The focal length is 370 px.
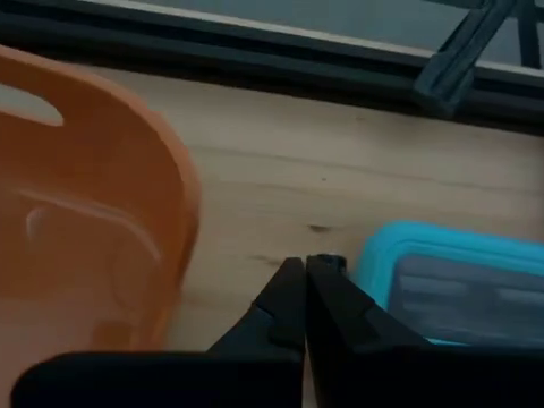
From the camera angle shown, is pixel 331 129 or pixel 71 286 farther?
pixel 331 129

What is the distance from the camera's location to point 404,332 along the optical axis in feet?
0.204

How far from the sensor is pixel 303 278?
87mm

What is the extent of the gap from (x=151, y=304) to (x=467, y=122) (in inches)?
6.64

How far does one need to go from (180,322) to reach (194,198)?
2.13 inches

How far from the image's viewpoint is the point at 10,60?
0.337 ft

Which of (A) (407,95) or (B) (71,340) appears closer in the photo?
(B) (71,340)

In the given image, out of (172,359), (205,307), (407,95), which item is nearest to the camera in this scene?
(172,359)

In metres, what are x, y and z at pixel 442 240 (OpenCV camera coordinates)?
(0.063, 0.014, 0.138)

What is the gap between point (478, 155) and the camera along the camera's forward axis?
0.597 feet

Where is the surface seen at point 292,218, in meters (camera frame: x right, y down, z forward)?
(0.009, 0.006, 0.162)

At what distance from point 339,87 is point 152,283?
119 mm

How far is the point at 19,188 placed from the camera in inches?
5.49

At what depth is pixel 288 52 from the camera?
0.170 m

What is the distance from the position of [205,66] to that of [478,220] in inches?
5.72

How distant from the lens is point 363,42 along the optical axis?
0.178 metres

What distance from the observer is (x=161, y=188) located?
0.127 metres

